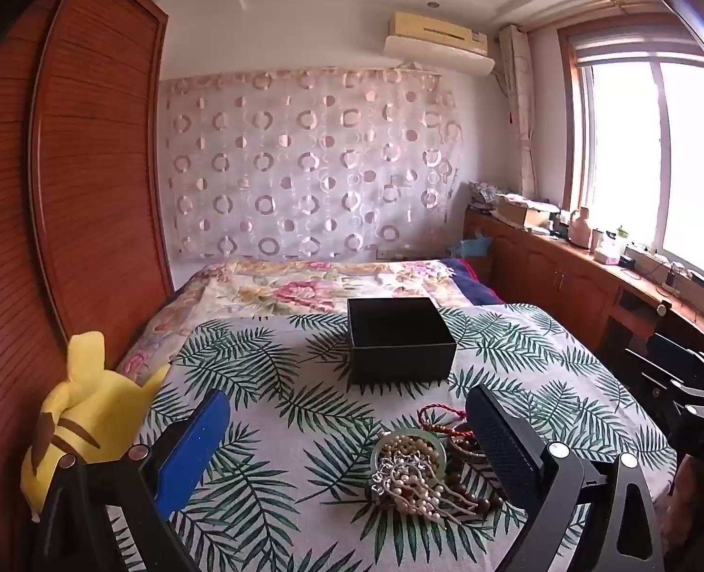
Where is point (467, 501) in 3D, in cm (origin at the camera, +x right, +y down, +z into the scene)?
(10.3, 18.5, 18.9)

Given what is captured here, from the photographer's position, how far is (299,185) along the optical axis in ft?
6.677

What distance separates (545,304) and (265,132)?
2157 millimetres

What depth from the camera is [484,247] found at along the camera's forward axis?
1.931 metres

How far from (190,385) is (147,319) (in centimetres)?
92.8

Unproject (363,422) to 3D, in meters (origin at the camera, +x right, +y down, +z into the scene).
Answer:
(0.012, 0.146, 0.292)

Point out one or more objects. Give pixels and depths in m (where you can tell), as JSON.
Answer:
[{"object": "floral bedspread", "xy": [301, 283], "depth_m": 1.372}, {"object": "wooden wardrobe", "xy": [86, 173]}, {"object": "yellow plush toy", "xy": [81, 421]}, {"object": "wooden cabinet", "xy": [587, 268], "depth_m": 1.115}, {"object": "leaf-print cloth", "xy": [273, 458], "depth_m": 0.243}]

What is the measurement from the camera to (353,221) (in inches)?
86.92

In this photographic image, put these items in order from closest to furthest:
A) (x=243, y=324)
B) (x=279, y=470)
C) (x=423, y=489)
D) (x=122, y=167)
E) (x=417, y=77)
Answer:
(x=423, y=489), (x=279, y=470), (x=243, y=324), (x=122, y=167), (x=417, y=77)

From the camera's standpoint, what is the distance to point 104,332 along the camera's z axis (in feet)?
2.288

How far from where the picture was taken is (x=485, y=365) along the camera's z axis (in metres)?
0.376

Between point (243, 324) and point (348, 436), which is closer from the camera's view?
point (348, 436)

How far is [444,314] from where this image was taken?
20.24 inches

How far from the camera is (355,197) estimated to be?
84.12 inches

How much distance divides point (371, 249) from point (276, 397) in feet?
6.727

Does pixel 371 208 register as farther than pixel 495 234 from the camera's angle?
Yes

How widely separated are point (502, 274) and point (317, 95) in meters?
1.828

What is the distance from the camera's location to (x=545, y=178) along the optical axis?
1769 mm
